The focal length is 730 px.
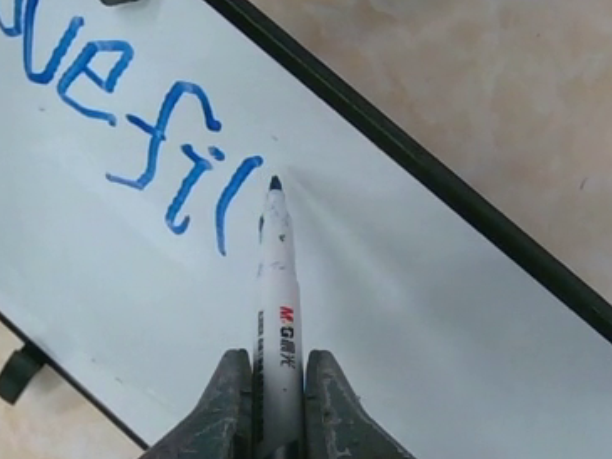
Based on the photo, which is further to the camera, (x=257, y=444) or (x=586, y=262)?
(x=586, y=262)

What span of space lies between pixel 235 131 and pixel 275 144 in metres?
0.01

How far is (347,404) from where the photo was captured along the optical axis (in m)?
0.10

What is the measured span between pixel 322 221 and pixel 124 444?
203 millimetres

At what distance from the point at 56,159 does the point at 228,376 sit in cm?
15.1

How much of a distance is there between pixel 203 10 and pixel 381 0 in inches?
7.60

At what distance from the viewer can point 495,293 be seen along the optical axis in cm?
17.8

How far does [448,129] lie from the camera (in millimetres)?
348

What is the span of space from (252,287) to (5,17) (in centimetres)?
10.9

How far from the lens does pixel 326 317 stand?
0.21m

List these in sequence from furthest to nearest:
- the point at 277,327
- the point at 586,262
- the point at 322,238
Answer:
the point at 586,262 → the point at 322,238 → the point at 277,327

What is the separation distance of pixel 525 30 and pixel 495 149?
0.194 ft

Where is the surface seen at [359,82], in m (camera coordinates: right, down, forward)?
(0.026, -0.070, 0.351)

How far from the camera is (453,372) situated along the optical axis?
19.9 centimetres

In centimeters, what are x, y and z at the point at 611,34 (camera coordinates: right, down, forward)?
(14.6, -9.3, 35.0)

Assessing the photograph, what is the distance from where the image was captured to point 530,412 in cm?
19.1

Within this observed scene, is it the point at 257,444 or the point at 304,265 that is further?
the point at 304,265

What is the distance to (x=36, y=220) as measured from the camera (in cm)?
26.7

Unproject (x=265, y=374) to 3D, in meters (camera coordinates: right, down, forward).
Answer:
(-0.007, 0.024, 0.121)

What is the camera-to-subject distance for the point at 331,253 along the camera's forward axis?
19.9 cm

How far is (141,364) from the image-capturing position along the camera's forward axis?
28.3 centimetres

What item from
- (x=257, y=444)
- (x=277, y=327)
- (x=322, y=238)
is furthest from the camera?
(x=322, y=238)

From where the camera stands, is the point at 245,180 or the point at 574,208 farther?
the point at 574,208
